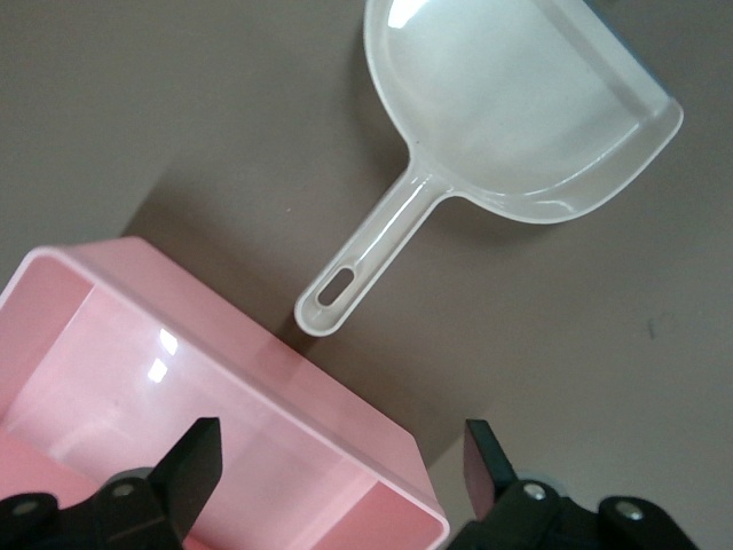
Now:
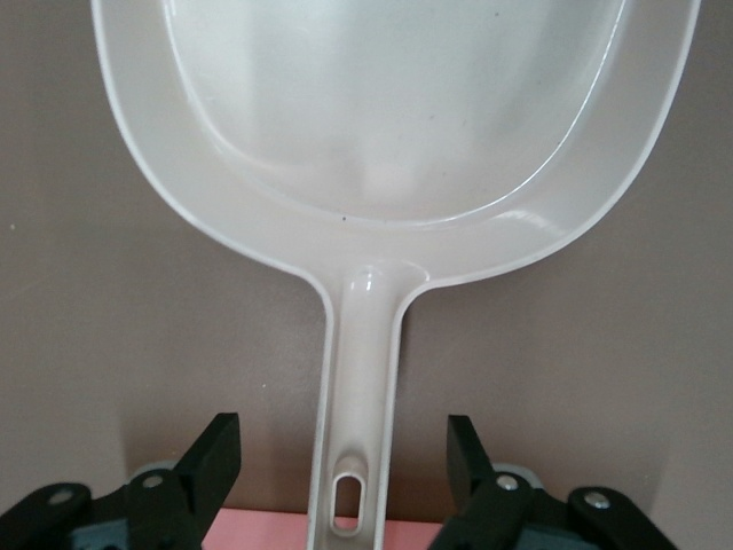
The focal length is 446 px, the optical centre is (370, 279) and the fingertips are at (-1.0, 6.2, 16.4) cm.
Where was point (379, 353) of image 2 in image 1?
[410, 217]
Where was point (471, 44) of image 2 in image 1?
[546, 103]
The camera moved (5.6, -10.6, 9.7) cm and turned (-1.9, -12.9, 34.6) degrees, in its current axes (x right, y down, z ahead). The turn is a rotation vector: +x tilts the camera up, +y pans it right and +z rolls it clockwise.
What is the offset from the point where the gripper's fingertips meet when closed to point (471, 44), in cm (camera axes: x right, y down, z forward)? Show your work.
Same point in image 1: (546, 103)
Lens distortion: small
Without the rotation = (546, 103) rotated by (1.9, 12.9, -34.6) degrees = (514, -38)
Disparity in y = -38 - 44 = -82 px
Pixels from centre = -38 - 279 = -317 px
Depth = (focal length * move down - pixels from centre * move ahead) / disparity = (446 * (-10.6) - (-317) * 9.7) / (-82) = (-4727.6 - (-3074.9)) / (-82) = -1652.7 / (-82) = 20.2 cm
Right of the camera ≈ 4.6 cm
Down from the camera ≈ -10.8 cm
From the fingertips = (right, down, depth) - fingertips = (4.6, -10.8, 20.2) - (-1.0, 6.2, 16.4) = (5.6, -17.0, 3.8) cm
Between the fingers? no
